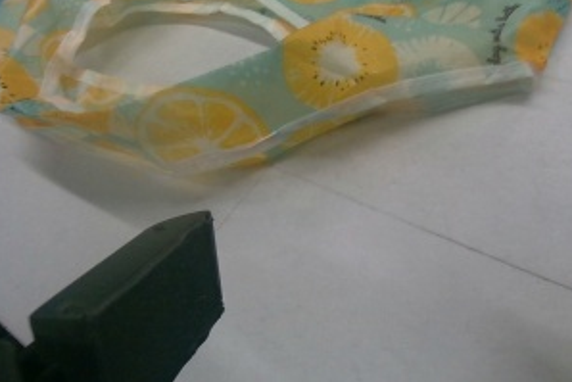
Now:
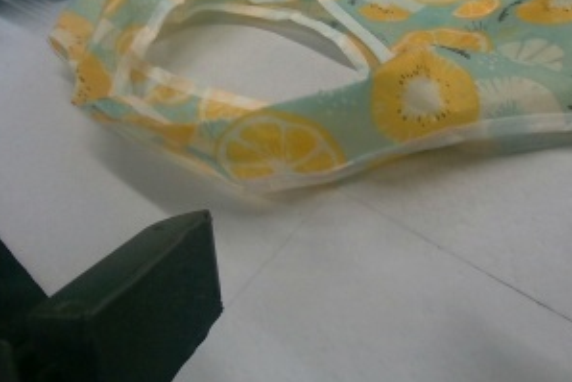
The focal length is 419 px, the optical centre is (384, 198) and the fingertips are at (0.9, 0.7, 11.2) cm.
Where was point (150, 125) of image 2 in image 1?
[65, 116]
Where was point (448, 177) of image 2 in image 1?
[379, 142]
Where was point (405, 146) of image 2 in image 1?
[327, 112]
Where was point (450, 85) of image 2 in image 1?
[366, 48]
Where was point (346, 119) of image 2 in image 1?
[261, 89]
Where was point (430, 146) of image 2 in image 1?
[355, 111]
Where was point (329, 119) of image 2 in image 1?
[244, 90]
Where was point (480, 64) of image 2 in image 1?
[397, 27]
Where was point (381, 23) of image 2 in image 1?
[309, 6]
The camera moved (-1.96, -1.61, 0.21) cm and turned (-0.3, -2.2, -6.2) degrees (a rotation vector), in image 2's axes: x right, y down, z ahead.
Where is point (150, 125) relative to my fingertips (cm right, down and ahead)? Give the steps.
In image 1: (65, 116)
Lens distortion: small
Without the rotation = (65, 116) rotated by (0.3, 2.2, 6.2) degrees = (100, 84)
Parallax in x = 100 − 150 = -50 px
Pixels from centre = 100 − 384 = -284 px
Depth = (focal length × move right − pixels from centre × move ahead) / parallax = (419 × (-1.96) − (-284) × 0.21) / (-50) = (-821.24 − (-59.64)) / (-50) = -761.6 / (-50) = 15.2 cm
Right of the camera = (x − centre x) × depth / focal length = (150 − 384) × 15.2 / 419 = -8.5 cm
Down from the camera = (y − centre y) × depth / focal length = (125 − 198) × 15.2 / 419 = -2.6 cm
From the fingertips = (right, down, depth) − fingertips = (-8.5, -2.6, 15.2) − (0.9, 0.7, 11.2) = (-9.4, -3.3, 4.0) cm
Between the fingers? no
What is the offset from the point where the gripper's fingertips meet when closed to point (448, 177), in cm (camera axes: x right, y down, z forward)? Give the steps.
In image 1: (379, 142)
Lens distortion: small
Without the rotation = (379, 142) rotated by (0.3, 2.2, 6.2) degrees = (401, 140)
Parallax in x = 401 − 448 = -47 px
Pixels from centre = 401 − 384 = 17 px
Depth = (focal length × move right − pixels from centre × move ahead) / parallax = (419 × (-1.96) − 17 × 0.21) / (-47) = (-821.24 − 3.57) / (-47) = -824.81 / (-47) = 17.5 cm
Right of the camera = (x − centre x) × depth / focal length = (448 − 384) × 17.5 / 419 = 2.7 cm
Down from the camera = (y − centre y) × depth / focal length = (177 − 198) × 17.5 / 419 = -0.9 cm
From the fingertips = (right, down, depth) − fingertips = (2.7, -0.9, 17.5) − (0.9, 0.7, 11.2) = (1.8, -1.6, 6.3) cm
Between the fingers? no
